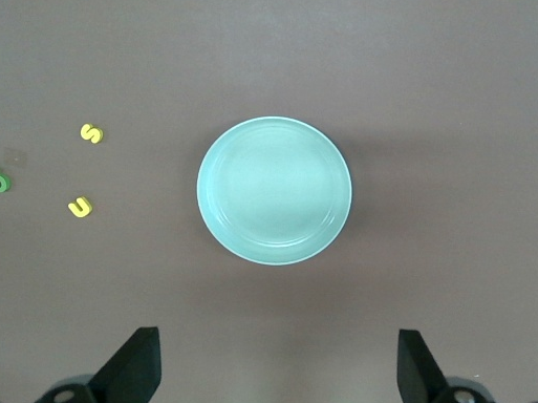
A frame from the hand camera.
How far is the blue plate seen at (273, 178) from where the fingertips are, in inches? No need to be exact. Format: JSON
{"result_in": 15}
